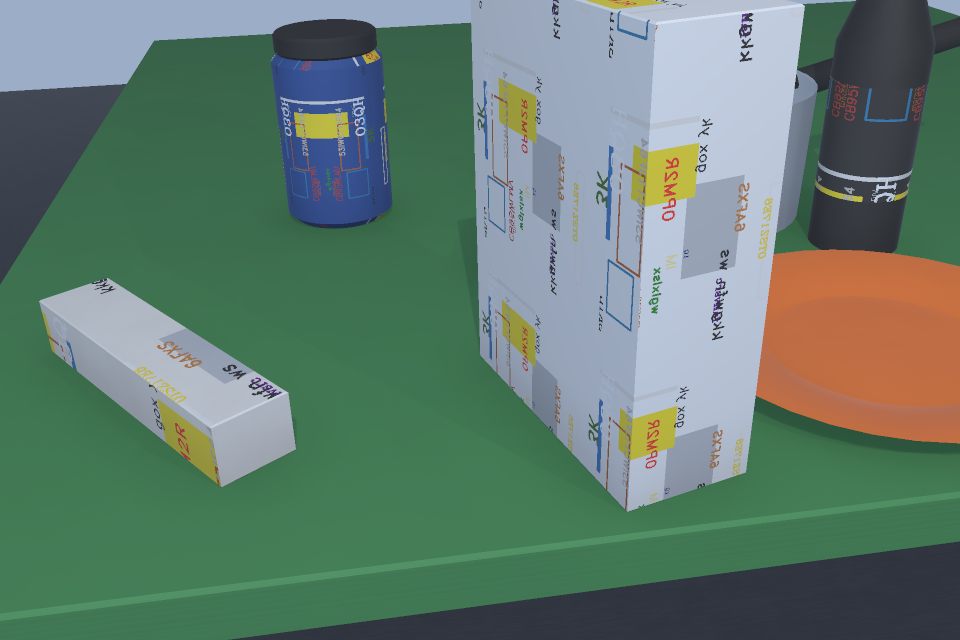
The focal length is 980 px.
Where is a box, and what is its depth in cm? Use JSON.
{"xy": [171, 380], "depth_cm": 47.8}
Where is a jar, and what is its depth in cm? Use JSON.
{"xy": [332, 122], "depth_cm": 69.1}
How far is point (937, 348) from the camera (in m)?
0.548
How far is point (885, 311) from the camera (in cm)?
58.9
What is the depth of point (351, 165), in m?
0.709
